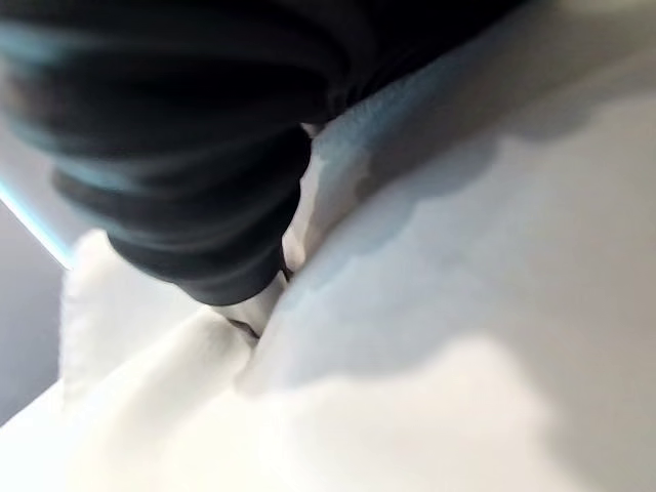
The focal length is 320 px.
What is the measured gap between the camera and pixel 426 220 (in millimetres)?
70

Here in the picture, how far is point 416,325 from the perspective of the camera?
65 mm

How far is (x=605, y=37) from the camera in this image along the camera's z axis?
6.1 cm

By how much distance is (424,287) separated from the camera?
2.64 inches

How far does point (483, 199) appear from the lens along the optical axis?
66 millimetres

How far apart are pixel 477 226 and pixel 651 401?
0.044 metres

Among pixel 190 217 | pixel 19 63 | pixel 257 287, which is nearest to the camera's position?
pixel 19 63

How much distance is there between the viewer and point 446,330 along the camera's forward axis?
2.45 inches

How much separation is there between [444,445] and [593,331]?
1.20 inches

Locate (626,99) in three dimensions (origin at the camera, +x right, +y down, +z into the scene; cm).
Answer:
(6.6, -3.4, 6.7)

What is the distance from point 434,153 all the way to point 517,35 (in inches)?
1.12

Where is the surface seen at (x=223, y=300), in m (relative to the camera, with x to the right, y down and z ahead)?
(-0.023, 0.010, 0.085)

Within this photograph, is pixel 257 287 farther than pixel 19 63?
Yes

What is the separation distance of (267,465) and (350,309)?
0.043 m

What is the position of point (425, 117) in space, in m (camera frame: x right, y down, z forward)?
(0.027, -0.035, 0.078)

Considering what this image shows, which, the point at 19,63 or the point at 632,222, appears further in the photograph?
the point at 632,222

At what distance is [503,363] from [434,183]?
0.039 meters

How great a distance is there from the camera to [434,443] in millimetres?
57

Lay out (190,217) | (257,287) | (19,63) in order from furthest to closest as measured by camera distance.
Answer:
(257,287) → (190,217) → (19,63)

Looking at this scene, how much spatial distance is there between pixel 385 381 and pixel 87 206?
64 millimetres

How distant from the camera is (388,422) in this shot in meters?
0.062

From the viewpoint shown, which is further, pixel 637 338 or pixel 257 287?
pixel 257 287

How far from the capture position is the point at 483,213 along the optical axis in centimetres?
6.5
